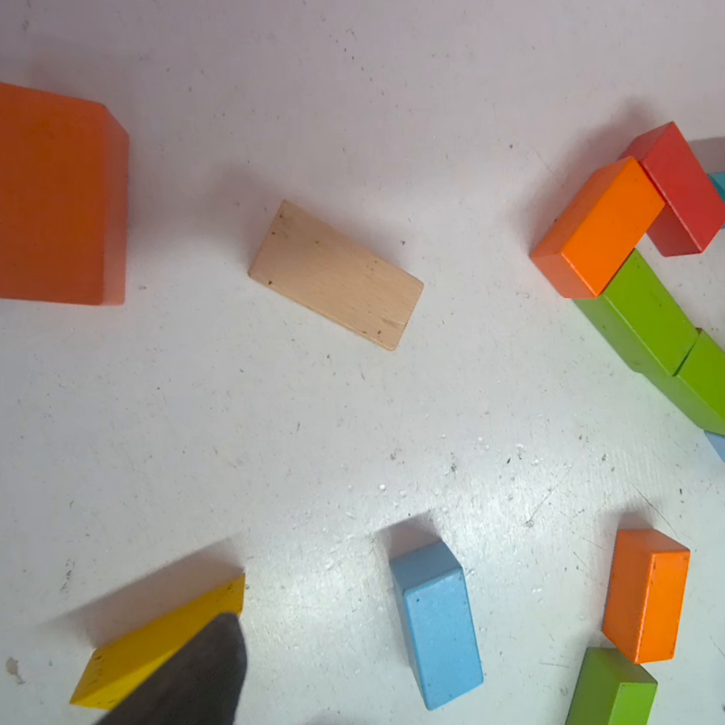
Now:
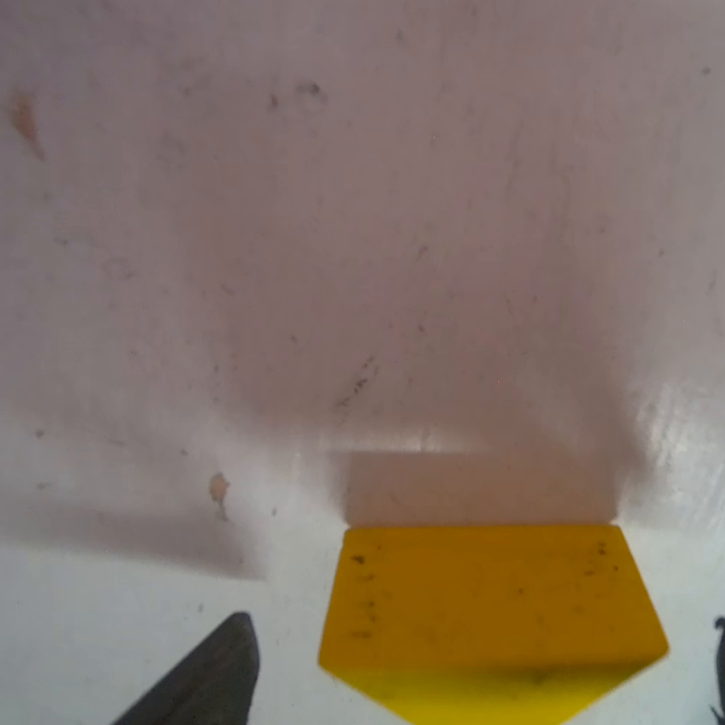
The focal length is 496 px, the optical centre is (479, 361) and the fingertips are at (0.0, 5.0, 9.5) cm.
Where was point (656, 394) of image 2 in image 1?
[223, 505]
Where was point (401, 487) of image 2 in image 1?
[116, 613]
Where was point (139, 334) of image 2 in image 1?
out of view
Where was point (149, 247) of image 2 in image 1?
out of view
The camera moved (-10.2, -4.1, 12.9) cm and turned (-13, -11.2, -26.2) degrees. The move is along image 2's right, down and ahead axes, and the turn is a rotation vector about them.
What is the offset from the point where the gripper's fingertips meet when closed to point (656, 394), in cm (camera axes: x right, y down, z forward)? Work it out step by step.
In image 1: (223, 505)
Lens distortion: small
Corrected for the turn = (223, 505) rotated by (13, 11.2, 26.2) degrees = (327, 291)
Shift in x = 327 − 656 = -329 px
Pixels from centre = 327 − 479 = -152 px
Depth = (focal length × move right − pixels from centre × move ahead) / shift = (496 × (-10.2) − (-152) × 12.9) / (-329) = (-5059.2 − (-1960.8)) / (-329) = -3098.4 / (-329) = 9.4 cm
Right of the camera = (x − centre x) × depth / focal length = (656 − 479) × 9.4 / 496 = 3.4 cm
Down from the camera = (y − centre y) × depth / focal length = (394 − 361) × 9.4 / 496 = 0.6 cm
From the fingertips = (right, down, depth) − fingertips = (3.4, 0.6, 9.4) − (0.0, 5.0, 9.5) = (3.4, -4.4, -0.1) cm
Between the fingers? no
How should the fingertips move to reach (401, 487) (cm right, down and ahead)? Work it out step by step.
In image 1: (116, 613)
Lens distortion: small
Corrected for the turn = (116, 613) rotated by (13, 11.2, 26.2) degrees = (221, 335)
Shift in x = 221 − 401 = -180 px
Pixels from centre = 221 − 479 = -258 px
Depth = (focal length × move right − pixels from centre × move ahead) / shift = (496 × (-10.2) − (-258) × 12.9) / (-180) = (-5059.2 − (-3328.2)) / (-180) = -1731 / (-180) = 9.6 cm
Right of the camera = (x − centre x) × depth / focal length = (401 − 479) × 9.6 / 496 = -1.5 cm
Down from the camera = (y − centre y) × depth / focal length = (487 − 361) × 9.6 / 496 = 2.4 cm
From the fingertips = (right, down, depth) − fingertips = (-1.5, 2.4, 9.6) − (0.0, 5.0, 9.5) = (-1.5, -2.6, 0.1) cm
Between the fingers? no
